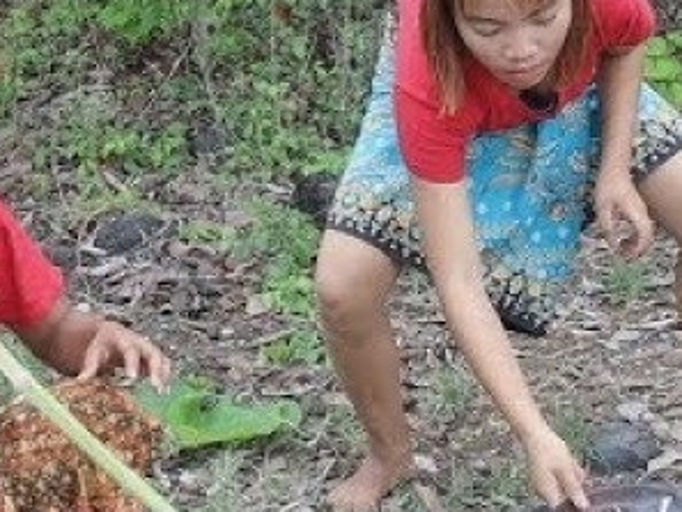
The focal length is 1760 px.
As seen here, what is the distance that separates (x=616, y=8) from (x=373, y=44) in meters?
2.61

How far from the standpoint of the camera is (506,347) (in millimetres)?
3143

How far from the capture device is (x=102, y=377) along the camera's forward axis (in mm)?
2825

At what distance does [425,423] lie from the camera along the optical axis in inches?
160

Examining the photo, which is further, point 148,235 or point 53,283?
point 148,235

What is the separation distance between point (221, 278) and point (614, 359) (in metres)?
1.15

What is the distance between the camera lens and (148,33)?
19.0ft

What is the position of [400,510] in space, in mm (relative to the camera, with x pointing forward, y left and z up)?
(3724, -126, -539)

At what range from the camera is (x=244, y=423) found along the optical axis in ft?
13.2

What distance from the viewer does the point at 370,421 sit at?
369cm

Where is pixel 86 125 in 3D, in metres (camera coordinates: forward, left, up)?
(5.70, 0.83, 0.43)

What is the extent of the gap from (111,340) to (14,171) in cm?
289

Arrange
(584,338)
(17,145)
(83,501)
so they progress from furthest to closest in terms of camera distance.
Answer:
(17,145), (584,338), (83,501)

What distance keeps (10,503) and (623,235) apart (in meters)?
1.33

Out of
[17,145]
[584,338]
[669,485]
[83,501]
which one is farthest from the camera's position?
[17,145]

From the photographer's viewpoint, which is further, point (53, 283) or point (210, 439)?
point (210, 439)

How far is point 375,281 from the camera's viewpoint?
3.48 meters

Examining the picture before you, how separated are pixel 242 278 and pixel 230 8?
1389 millimetres

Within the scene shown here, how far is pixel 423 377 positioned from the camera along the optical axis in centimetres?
426

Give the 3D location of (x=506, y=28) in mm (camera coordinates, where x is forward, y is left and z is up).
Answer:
(2994, -280, 386)

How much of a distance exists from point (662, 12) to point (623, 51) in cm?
275

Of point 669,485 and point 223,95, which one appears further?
point 223,95

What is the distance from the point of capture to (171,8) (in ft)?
18.5
